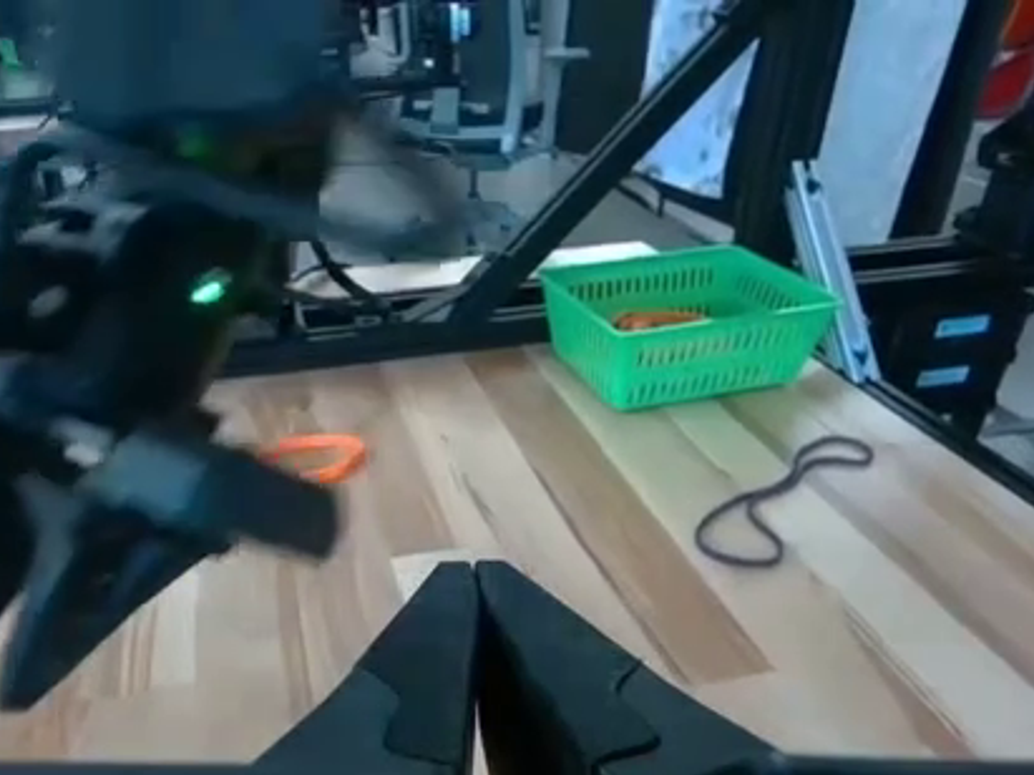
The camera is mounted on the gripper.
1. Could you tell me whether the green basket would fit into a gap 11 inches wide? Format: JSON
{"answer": true}
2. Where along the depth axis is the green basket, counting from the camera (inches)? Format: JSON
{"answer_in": 18}
